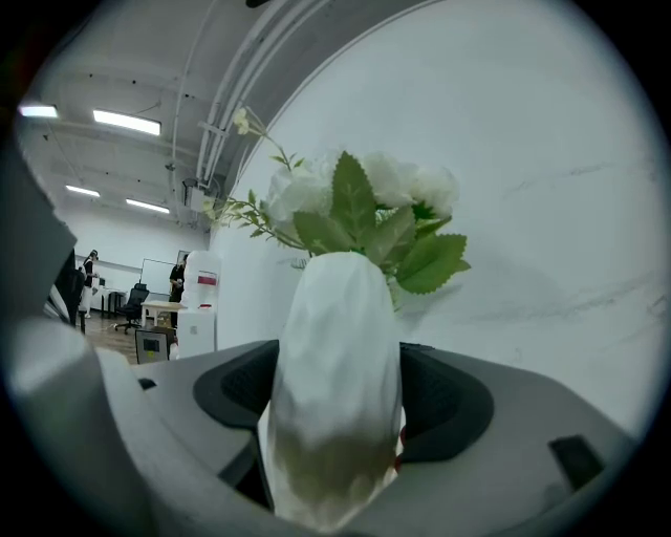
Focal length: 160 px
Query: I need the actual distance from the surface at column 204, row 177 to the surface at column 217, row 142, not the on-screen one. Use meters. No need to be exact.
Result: Around 1.06 m.
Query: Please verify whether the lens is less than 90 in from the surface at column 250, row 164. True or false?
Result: true
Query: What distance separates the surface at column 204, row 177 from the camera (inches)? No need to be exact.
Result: Around 91 in.
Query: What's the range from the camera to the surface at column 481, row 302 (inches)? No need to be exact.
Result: It's about 4 in away.
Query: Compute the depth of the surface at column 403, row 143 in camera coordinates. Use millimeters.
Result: 190 mm.
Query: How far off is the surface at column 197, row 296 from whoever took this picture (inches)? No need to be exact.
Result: 47 in from the camera.
